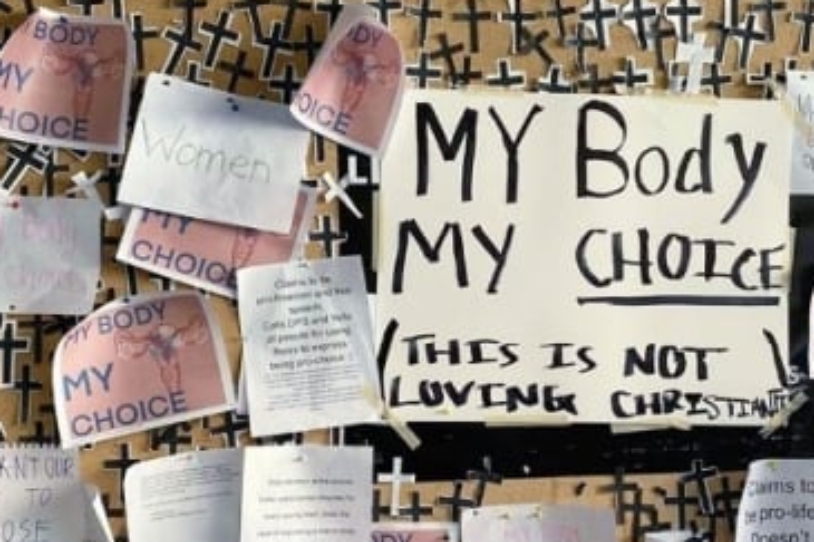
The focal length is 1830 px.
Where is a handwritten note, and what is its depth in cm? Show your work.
Pixel: (583, 257)
Endpoints: (382, 257), (788, 257)
Size in pixels = 788 - 382 = 406 px
Real size ~ 65.5 cm
Depth = focal length * real size / size in pixels = 1830 * 65.5 / 406 = 295.2 cm
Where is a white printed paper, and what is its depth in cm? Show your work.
Pixel: (215, 157)
Endpoints: (132, 132), (299, 179)
Size in pixels = sqrt((299 - 132)**2 + (179 - 132)**2) = 173 px
Real size ~ 27.4 cm
Depth = focal length * real size / size in pixels = 1830 * 27.4 / 173 = 289.8 cm
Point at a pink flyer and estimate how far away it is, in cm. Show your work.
Pixel: (208, 246)
Endpoints: (117, 250), (304, 239)
Size in pixels = sqrt((304 - 117)**2 + (250 - 239)**2) = 187 px
Real size ~ 29.6 cm
Depth = focal length * real size / size in pixels = 1830 * 29.6 / 187 = 289.7 cm
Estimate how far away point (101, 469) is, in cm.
287.5
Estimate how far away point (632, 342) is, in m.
2.964
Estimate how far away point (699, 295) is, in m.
2.980
